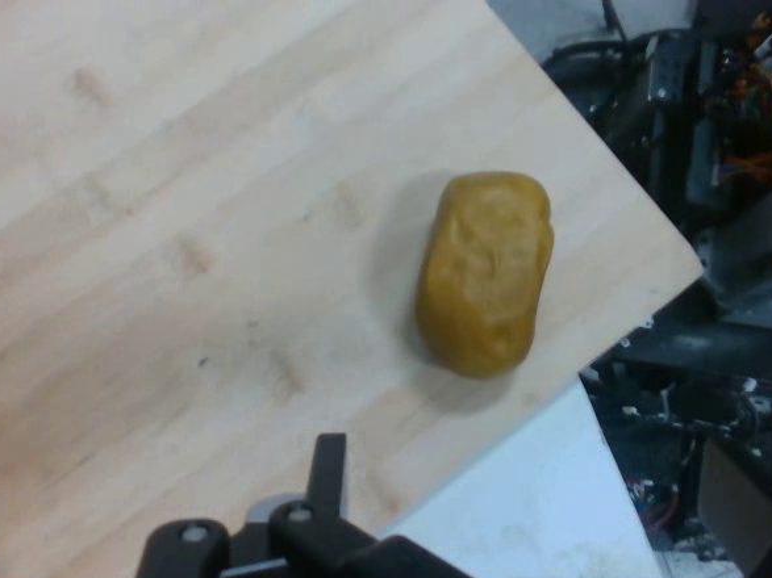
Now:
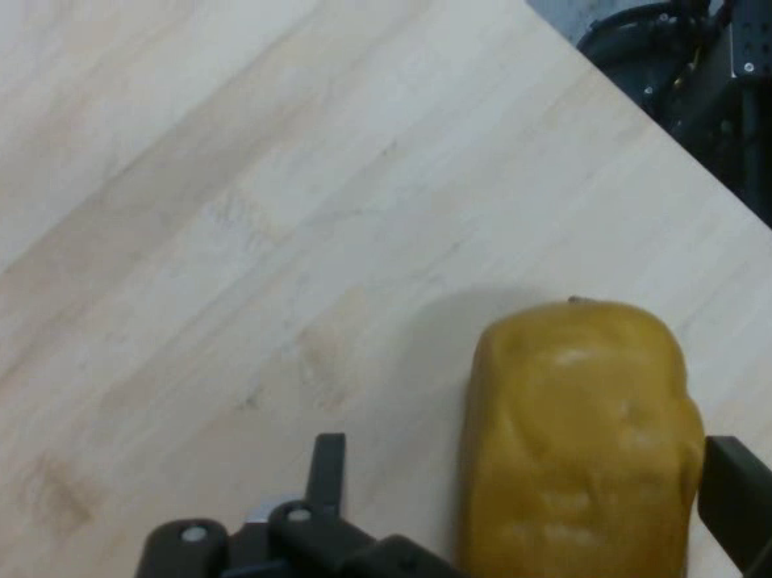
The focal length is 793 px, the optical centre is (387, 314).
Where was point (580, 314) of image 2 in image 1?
[500, 175]
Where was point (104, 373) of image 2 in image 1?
[221, 191]
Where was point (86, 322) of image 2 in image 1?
[213, 161]
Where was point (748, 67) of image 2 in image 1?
[661, 92]
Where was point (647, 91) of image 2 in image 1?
[592, 108]
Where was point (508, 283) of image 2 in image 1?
[464, 170]
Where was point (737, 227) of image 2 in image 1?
[600, 156]
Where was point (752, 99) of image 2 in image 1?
[661, 116]
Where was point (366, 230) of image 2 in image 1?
[383, 130]
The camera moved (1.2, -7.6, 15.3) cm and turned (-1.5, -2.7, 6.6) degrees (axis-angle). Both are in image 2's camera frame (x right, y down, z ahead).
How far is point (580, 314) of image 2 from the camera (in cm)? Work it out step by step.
In image 1: (500, 175)
Lens distortion: small
Corrected for the turn = (500, 175) rotated by (1.5, 2.7, -6.6) degrees = (521, 138)
Shift in y = 138 − 314 = -176 px
Pixels from centre = 138 − 314 = -176 px
Depth = (focal length × move down − pixels from centre × move ahead) / shift = (793 × (-7.6) − (-176) × 15.3) / (-176) = (-6026.8 − (-2692.8)) / (-176) = -3334 / (-176) = 18.9 cm
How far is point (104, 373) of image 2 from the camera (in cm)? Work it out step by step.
In image 1: (221, 191)
Lens distortion: small
Corrected for the turn = (221, 191) rotated by (1.5, 2.7, -6.6) degrees = (245, 189)
Shift in y = 189 − 373 = -184 px
Pixels from centre = 189 − 314 = -125 px
Depth = (focal length × move down − pixels from centre × move ahead) / shift = (793 × (-7.6) − (-125) × 15.3) / (-184) = (-6026.8 − (-1912.5)) / (-184) = -4114.3 / (-184) = 22.4 cm
